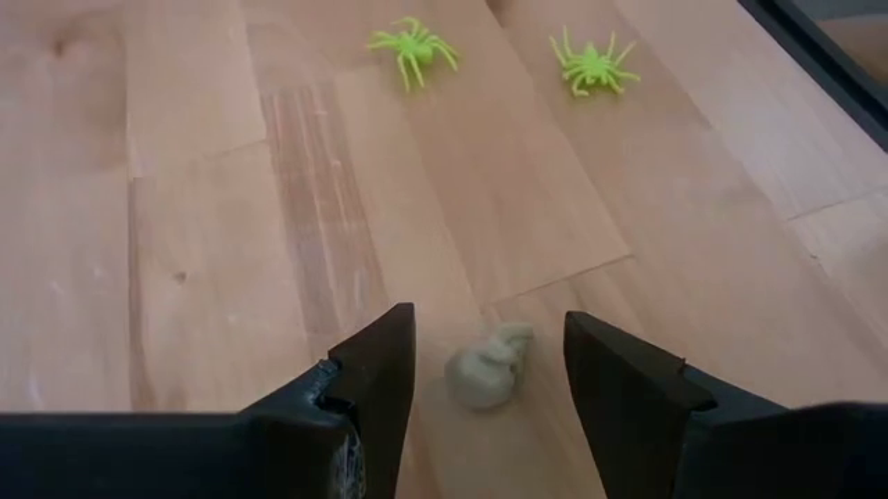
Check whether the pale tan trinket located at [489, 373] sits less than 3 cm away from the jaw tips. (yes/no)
yes
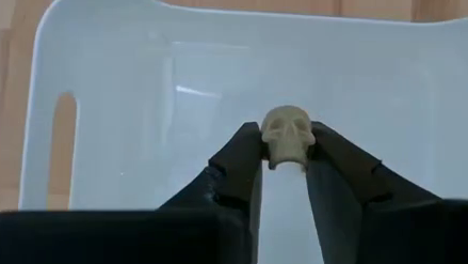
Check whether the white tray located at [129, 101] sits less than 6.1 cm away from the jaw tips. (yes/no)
no
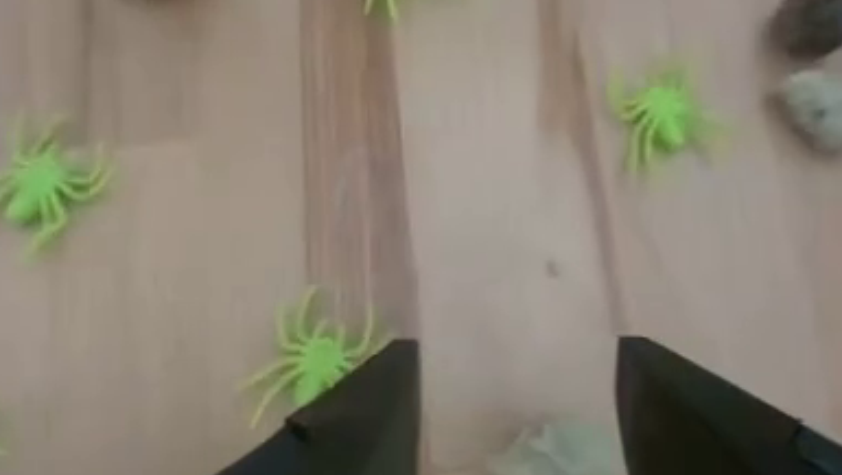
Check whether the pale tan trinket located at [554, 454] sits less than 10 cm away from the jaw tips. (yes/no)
yes
